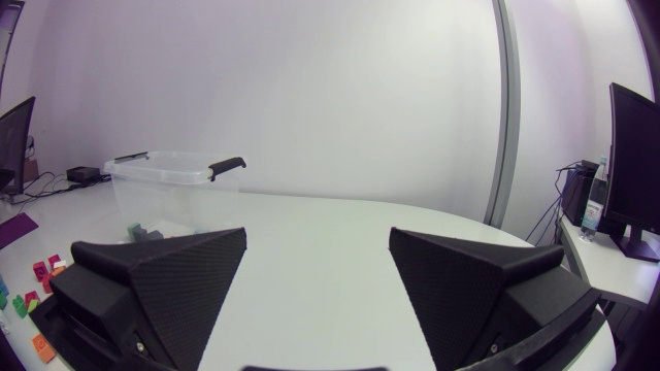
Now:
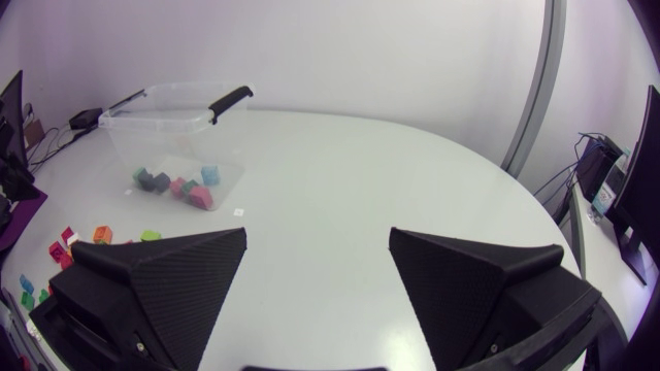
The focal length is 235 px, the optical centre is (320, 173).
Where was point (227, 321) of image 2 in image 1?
[211, 360]
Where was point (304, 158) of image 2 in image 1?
[291, 230]
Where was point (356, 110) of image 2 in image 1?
[339, 191]
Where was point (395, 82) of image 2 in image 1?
[374, 162]
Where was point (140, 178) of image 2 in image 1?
[134, 231]
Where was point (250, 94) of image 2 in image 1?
[243, 165]
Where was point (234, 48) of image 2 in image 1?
[228, 131]
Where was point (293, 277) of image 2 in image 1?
[281, 325]
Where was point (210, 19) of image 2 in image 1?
[208, 101]
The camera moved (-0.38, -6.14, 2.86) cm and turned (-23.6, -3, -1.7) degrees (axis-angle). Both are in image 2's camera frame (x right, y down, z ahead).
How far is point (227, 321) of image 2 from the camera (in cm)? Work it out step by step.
Match in image 1: (211, 360)
Lens distortion: too large to triangulate
Depth ~ 22.7 cm
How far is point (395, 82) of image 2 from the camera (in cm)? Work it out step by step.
Match in image 1: (374, 162)
Lens distortion: too large to triangulate
Depth ~ 67.3 cm
